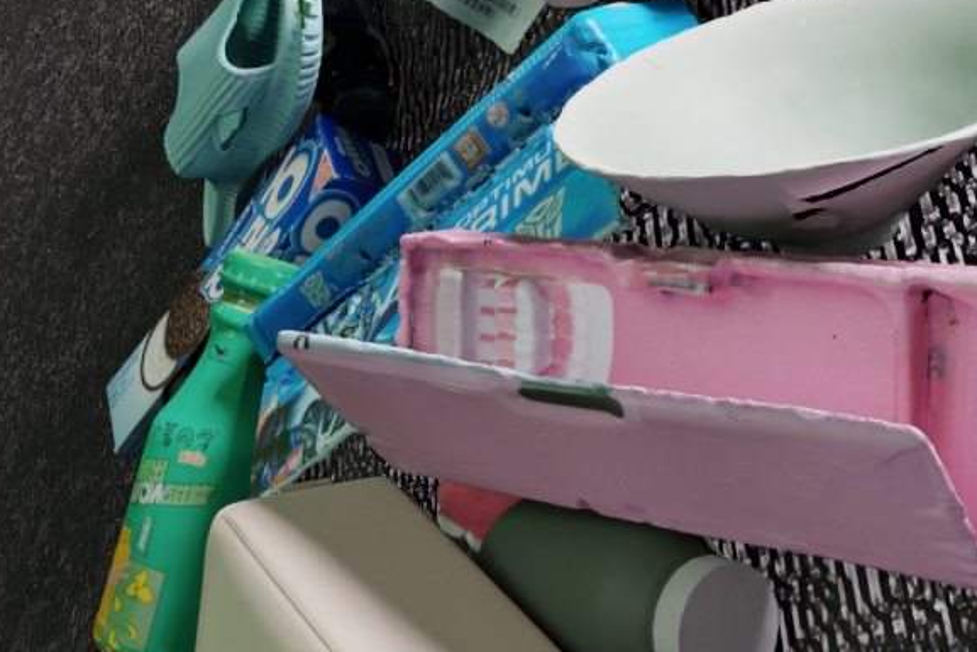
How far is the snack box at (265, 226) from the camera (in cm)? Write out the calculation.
Endpoints: (390, 150), (113, 449)
Physical size ~ 22.6 cm
Size in the image = sqrt((390 - 113)**2 + (449 - 150)**2) = 408 px
Focal length ~ 1550 px
Depth = focal length * physical size / size in the image = 1550 * 22.6 / 408 = 85.9 cm
